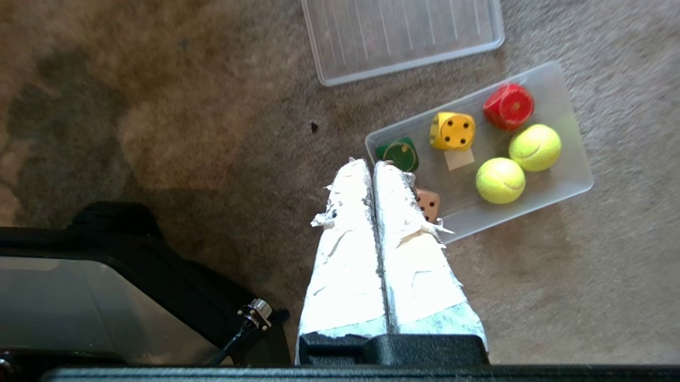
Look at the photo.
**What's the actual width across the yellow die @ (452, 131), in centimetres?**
5.9 cm

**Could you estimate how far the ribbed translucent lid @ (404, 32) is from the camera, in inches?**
19.9 in

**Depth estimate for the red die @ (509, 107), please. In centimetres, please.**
47.0 cm

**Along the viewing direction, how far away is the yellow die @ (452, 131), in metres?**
0.474 m

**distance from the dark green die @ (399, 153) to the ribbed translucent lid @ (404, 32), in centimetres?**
18.4 cm

